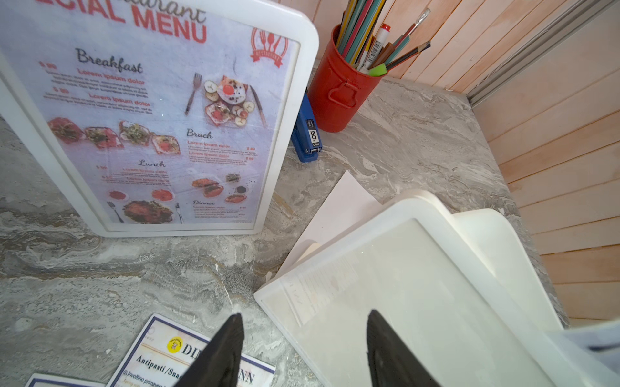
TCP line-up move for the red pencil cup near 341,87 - right 2 inches, up 3 inches
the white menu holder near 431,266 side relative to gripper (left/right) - right
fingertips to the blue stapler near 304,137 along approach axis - 10 inches
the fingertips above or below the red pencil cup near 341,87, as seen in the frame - below
